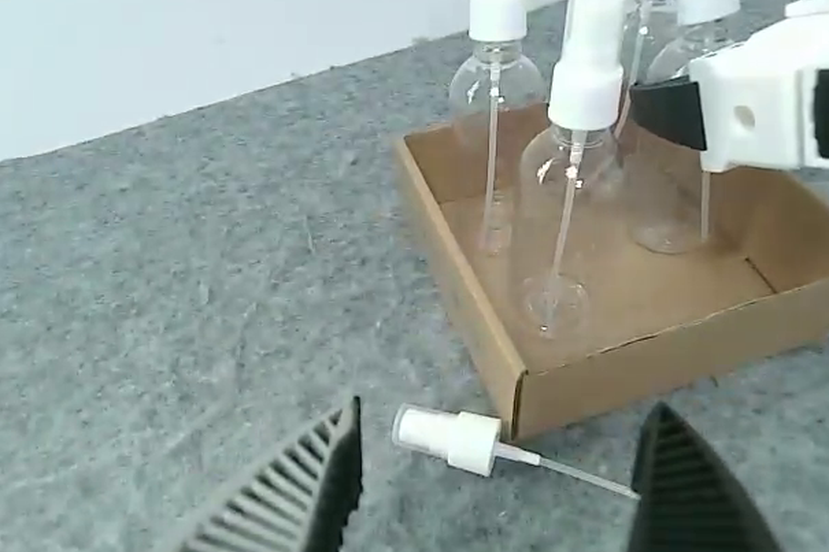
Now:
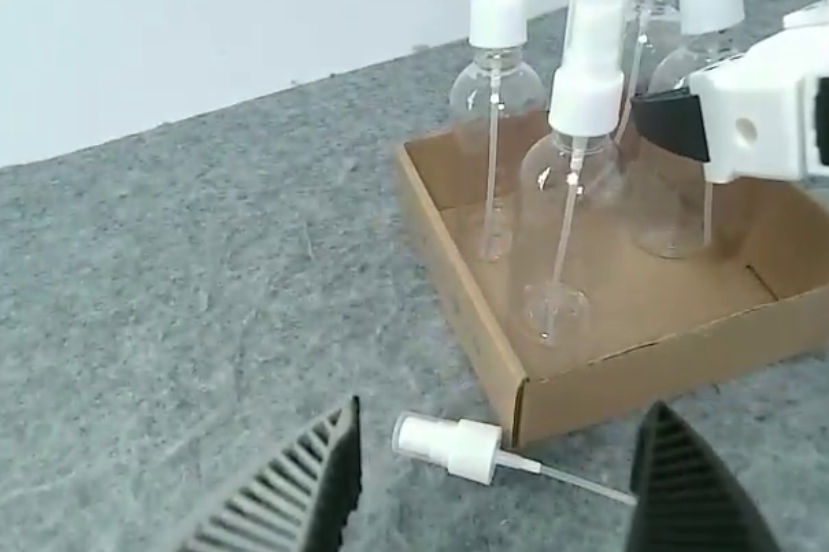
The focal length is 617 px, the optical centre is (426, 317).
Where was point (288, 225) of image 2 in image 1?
[288, 218]
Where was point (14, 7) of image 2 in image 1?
[13, 0]
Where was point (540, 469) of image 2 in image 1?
[539, 461]
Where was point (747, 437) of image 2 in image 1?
[744, 429]
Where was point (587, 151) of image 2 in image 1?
[586, 145]
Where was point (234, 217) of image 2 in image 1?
[235, 210]
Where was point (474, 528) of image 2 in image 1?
[474, 519]
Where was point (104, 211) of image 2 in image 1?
[105, 204]
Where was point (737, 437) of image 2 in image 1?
[735, 429]
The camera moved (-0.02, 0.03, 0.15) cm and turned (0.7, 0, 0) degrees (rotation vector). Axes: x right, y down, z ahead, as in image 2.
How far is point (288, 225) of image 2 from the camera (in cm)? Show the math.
Match in image 1: (288, 218)
Lens distortion: small
Corrected for the turn = (288, 218) rotated by (-0.7, 0, 0) degrees = (288, 226)
Disparity in y = 226 - 225 = 1 px, too small to triangulate
Depth by eye ≈ 38.4 cm
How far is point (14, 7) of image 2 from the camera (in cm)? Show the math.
Match in image 1: (13, 0)
Lens distortion: small
Corrected for the turn = (13, 0) rotated by (-0.7, 0, 0) degrees = (16, 9)
Disparity in x = 16 - 14 = 2 px, too small to triangulate
Depth by eye ≈ 40.8 cm
